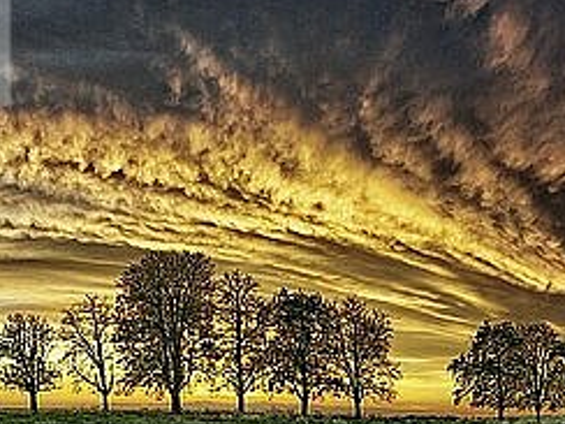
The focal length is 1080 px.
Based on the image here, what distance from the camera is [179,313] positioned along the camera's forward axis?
6130cm

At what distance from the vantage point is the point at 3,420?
43.5m

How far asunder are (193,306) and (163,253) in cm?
344

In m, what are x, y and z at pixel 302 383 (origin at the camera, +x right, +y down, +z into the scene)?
(1.24, 10.65, 67.10)

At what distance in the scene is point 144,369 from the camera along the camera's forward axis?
201ft

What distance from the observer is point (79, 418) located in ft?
152

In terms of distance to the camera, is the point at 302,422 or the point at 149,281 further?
the point at 149,281

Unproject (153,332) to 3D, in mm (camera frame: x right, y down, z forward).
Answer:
(-7164, 6766, 61175)

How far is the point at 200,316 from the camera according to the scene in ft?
203

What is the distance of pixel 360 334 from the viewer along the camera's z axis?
7235 cm

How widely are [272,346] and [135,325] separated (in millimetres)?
9071

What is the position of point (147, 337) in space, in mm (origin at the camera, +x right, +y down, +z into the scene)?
(-7571, 7043, 61359)

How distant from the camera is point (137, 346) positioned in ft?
202

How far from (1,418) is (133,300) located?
669 inches

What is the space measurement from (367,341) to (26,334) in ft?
71.9

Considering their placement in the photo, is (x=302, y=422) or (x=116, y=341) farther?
(x=116, y=341)

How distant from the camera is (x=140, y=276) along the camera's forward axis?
201ft

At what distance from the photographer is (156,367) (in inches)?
2409

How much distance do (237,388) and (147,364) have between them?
5830mm

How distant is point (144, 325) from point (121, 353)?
8.45 ft
